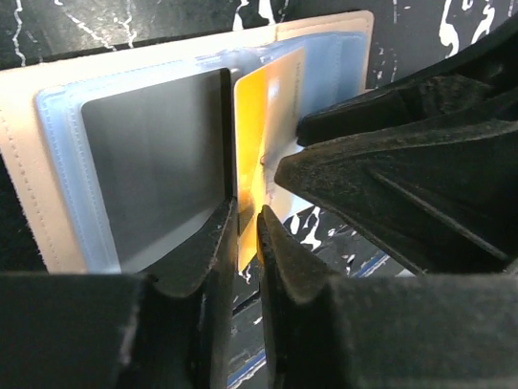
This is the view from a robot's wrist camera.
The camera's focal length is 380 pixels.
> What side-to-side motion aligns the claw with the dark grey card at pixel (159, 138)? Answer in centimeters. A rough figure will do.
Close to 3 centimeters to the left.
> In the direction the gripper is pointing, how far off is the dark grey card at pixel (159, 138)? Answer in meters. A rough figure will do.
0.01 meters along the approach axis.
